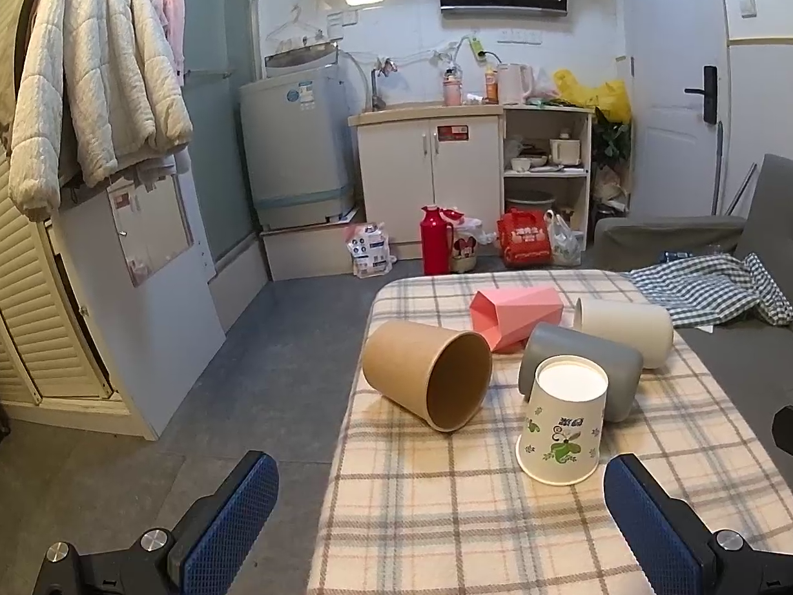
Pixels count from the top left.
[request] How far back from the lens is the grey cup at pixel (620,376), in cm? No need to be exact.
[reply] 31 centimeters
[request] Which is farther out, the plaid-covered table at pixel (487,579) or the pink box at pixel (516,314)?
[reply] the pink box
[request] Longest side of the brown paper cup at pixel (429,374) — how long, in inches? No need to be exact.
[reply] 5 inches
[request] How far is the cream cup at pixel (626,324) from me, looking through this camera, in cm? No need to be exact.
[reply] 37 centimeters
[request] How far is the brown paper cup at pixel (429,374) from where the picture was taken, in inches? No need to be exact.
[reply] 12 inches
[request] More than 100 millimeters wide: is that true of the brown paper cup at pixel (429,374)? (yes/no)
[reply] no
